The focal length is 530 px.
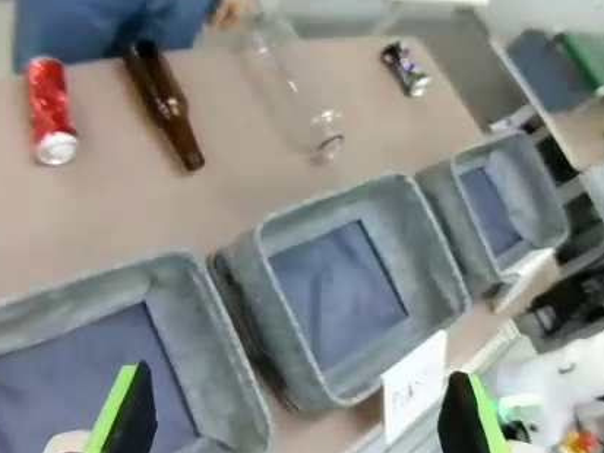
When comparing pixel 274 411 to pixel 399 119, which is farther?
pixel 399 119

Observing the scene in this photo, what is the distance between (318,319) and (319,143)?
0.949 feet

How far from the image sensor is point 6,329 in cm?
42.8

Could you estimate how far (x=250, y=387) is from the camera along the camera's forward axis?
486mm

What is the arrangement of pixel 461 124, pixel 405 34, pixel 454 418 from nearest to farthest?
pixel 454 418, pixel 461 124, pixel 405 34

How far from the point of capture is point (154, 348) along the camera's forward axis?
1.757 feet

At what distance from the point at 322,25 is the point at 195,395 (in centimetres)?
235.5

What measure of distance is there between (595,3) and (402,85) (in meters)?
2.951

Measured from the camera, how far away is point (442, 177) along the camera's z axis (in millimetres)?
792

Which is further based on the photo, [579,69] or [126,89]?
[579,69]

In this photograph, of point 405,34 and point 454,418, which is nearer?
point 454,418

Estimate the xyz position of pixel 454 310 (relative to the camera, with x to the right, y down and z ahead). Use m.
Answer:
(0.211, 0.114, 0.706)

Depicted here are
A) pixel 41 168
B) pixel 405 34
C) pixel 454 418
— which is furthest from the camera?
pixel 405 34

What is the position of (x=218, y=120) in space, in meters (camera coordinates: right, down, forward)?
(-0.116, -0.150, 0.731)

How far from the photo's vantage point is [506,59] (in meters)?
1.833

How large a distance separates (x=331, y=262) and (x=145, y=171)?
269 millimetres

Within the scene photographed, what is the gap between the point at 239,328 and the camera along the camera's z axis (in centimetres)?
60.2

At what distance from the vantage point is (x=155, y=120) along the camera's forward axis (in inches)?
25.78

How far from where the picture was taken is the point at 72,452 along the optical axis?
0.092 meters

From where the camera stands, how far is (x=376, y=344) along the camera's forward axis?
68.4cm

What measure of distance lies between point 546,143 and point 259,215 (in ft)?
7.343

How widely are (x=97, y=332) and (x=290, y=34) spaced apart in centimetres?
62.6

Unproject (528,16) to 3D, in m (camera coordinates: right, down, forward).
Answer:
(1.653, -1.522, 3.410)
